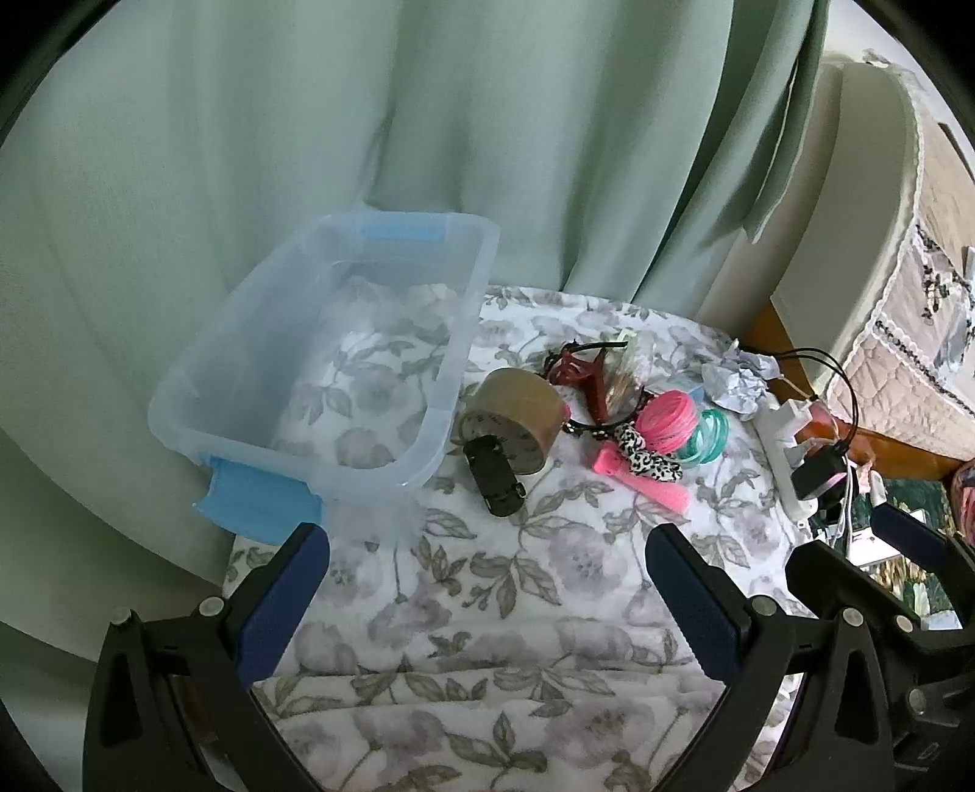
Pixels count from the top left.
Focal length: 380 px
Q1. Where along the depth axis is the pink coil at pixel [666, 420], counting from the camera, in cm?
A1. 31.6

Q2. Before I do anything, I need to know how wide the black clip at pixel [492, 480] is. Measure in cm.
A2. 3.4

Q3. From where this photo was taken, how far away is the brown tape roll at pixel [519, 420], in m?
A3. 0.297

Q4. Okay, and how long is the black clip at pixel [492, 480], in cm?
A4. 7.4

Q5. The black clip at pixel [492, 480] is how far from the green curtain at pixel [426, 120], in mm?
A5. 392

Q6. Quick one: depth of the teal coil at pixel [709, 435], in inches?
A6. 13.2

